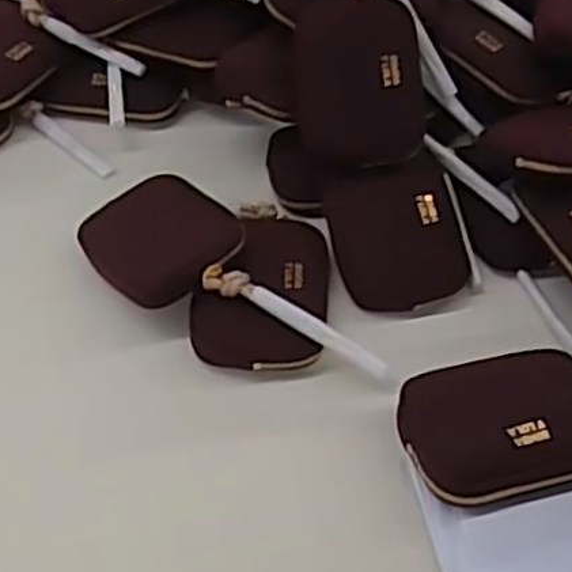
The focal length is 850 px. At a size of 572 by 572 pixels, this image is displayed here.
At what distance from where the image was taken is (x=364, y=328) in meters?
0.550

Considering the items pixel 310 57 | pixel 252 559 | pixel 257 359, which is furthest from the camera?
pixel 310 57

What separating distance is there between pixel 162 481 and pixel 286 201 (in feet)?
0.743

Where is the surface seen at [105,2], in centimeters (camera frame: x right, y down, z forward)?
(-14.1, -22.2, 66.1)

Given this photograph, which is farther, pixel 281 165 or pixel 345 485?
pixel 281 165

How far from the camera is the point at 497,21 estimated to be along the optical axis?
0.630 meters

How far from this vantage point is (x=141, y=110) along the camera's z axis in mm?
675

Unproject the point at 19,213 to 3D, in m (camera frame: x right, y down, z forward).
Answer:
(-0.189, -0.051, 0.610)

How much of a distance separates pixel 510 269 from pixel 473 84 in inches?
5.94

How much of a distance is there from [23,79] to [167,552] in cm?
38.4

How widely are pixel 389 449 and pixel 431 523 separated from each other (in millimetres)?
47

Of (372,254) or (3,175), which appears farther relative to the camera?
(3,175)

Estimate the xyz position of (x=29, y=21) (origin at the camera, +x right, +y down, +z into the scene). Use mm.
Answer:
(-205, -212, 679)

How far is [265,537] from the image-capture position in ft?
1.528

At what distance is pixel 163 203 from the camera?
56.9 centimetres

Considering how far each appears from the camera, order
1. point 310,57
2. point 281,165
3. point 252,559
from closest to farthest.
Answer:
point 252,559, point 310,57, point 281,165

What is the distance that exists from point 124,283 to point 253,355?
0.310 feet

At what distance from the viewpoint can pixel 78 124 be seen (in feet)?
2.218

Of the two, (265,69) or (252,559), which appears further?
(265,69)

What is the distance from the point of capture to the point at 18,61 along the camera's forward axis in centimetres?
66.0

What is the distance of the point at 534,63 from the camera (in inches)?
24.05

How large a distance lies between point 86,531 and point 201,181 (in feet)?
0.903

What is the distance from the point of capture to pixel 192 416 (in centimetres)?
49.6
